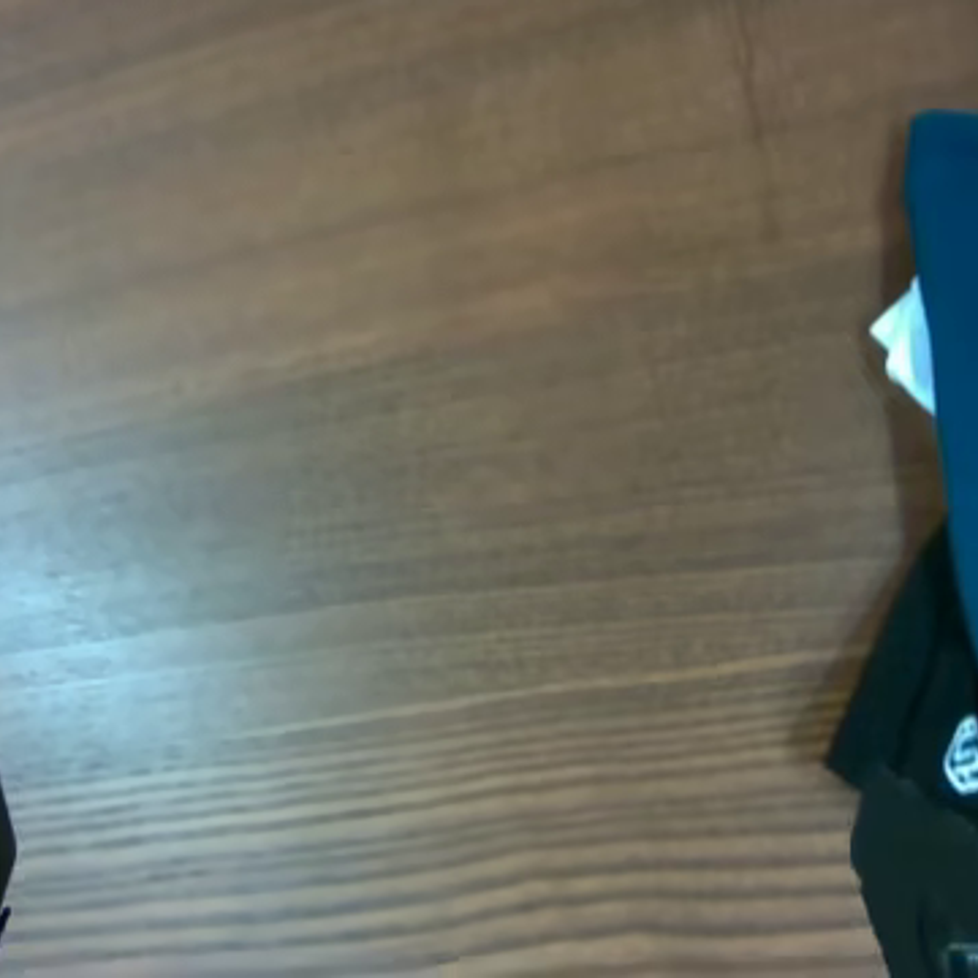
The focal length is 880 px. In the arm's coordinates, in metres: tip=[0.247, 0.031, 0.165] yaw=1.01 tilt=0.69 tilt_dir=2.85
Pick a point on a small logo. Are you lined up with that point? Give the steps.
Small logo: at (963, 762)
Going straight down, the gripper lands at: (576, 737)
Gap right in the picture ≈ 0.102 m
Gap up in the picture ≈ -0.004 m
Picture right, in the arm's axes = (cos(yaw), sin(yaw)) = (cos(1.01), sin(1.01)) = (0.532, 0.847)
Picture up, in the arm's axes = (-sin(yaw), cos(yaw)) = (-0.847, 0.532)
Move = gap right × picture right + gap up × picture up = 0.102 × (0.532, 0.847) + (-0.004) × (-0.847, 0.532) = (0.058, 0.084) m
Goal = tip + move = (0.247, 0.031) + (0.058, 0.084) = (0.305, 0.115) m
Length of the move = √(0.058² + 0.084²) = 0.102 m
Lined up (within 0.02 m)? 0.102 ≥ 0.02, so no
